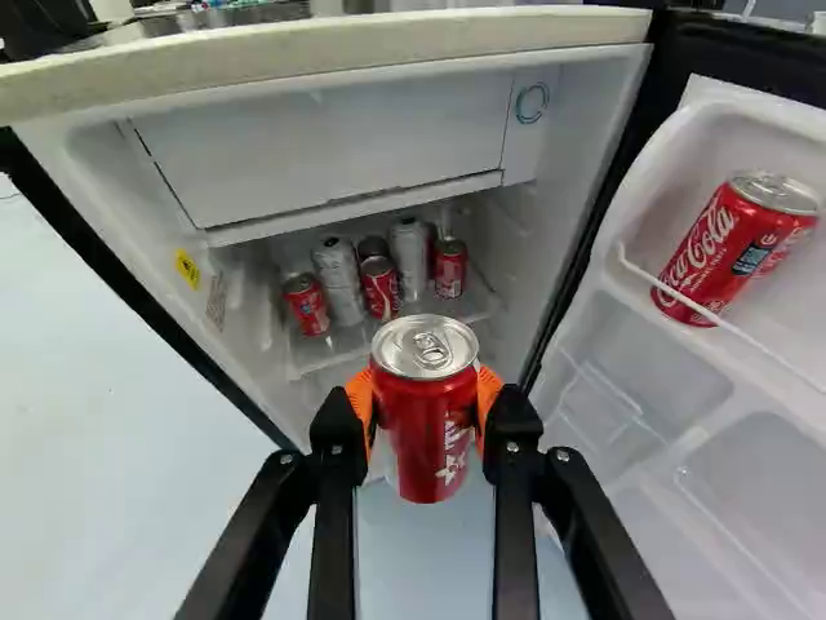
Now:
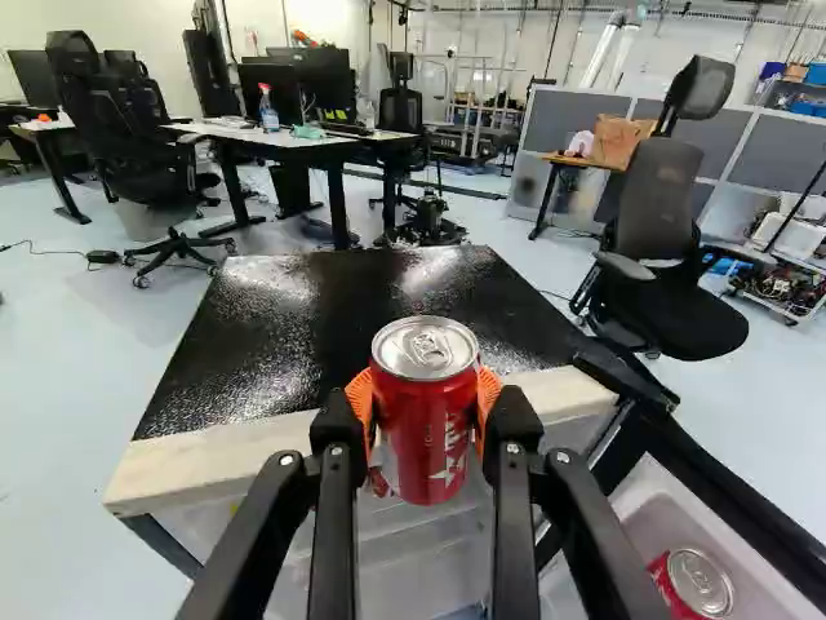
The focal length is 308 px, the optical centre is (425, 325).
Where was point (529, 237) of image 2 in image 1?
hidden
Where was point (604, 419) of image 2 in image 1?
[639, 64]
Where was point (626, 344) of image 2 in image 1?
hidden
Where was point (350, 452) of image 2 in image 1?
on the gripper
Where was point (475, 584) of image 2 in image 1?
hidden
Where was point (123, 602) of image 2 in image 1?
[151, 473]
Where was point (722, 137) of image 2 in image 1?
out of view
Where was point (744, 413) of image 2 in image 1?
hidden
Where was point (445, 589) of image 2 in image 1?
hidden
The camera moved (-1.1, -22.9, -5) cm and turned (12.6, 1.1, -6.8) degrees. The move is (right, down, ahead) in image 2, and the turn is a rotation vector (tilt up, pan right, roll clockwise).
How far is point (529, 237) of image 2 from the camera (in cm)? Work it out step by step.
Match in image 1: hidden, so can't triangulate
Depth ≈ 298.7 cm
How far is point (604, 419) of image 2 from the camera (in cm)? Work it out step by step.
Match in image 1: (639, 64)
Lens distortion: too large to triangulate
Depth ≈ 32.6 cm
